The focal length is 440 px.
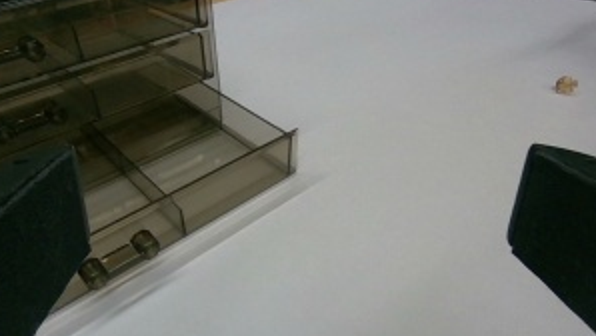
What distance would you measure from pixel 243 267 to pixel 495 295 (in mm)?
112

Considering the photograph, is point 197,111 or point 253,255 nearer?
point 253,255

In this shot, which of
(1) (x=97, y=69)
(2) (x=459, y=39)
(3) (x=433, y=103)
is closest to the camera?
(1) (x=97, y=69)

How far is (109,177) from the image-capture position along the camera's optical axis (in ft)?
0.80

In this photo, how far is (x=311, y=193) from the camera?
251 millimetres

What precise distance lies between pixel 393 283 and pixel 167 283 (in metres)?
0.10

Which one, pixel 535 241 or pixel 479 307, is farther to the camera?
pixel 479 307

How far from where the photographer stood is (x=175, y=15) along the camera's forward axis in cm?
24.4

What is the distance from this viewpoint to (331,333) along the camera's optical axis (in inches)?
6.95

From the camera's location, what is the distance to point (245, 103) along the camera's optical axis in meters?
0.34

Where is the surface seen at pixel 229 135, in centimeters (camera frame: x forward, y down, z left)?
(29.1, -2.2, 4.7)

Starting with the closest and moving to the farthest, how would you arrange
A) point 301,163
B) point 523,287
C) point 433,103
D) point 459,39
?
point 523,287 → point 301,163 → point 433,103 → point 459,39

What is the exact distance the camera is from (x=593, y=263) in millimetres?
75

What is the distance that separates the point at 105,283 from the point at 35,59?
11.1cm

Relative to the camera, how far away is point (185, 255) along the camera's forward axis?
210mm

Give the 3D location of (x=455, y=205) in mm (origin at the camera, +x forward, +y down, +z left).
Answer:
(244, 20, -85)

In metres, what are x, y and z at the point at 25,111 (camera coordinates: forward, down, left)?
(0.204, -0.028, 0.135)

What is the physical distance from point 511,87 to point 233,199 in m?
0.26

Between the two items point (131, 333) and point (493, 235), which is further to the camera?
point (493, 235)

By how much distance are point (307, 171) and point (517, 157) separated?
0.437 ft

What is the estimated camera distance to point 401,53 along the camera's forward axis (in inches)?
16.68

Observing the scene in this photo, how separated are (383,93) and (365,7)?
0.753ft

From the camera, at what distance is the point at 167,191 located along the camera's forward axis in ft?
0.81
